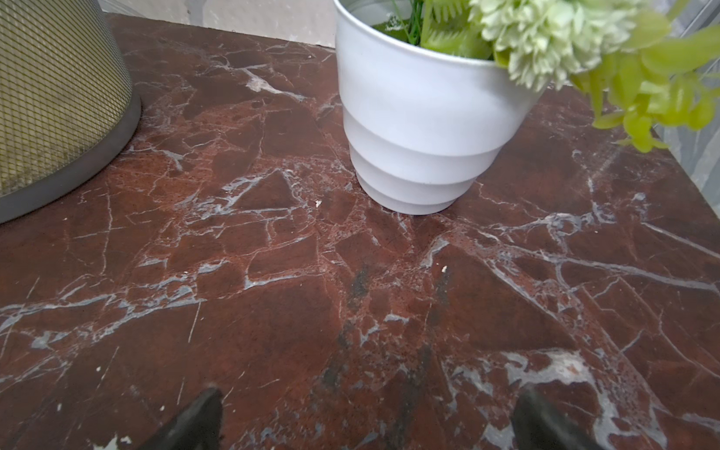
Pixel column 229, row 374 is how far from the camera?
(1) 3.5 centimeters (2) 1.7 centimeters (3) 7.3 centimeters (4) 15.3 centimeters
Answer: (4) 15.3 centimeters
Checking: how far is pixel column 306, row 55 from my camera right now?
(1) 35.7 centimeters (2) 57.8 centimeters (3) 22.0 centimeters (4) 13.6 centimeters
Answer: (1) 35.7 centimeters
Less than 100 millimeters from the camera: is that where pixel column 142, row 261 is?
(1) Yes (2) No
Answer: (2) No
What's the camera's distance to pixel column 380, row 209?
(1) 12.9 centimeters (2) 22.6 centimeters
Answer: (2) 22.6 centimeters
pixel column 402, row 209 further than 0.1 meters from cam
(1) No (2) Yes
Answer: (2) Yes
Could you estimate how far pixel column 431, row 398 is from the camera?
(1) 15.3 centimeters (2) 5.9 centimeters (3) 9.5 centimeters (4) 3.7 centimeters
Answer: (1) 15.3 centimeters
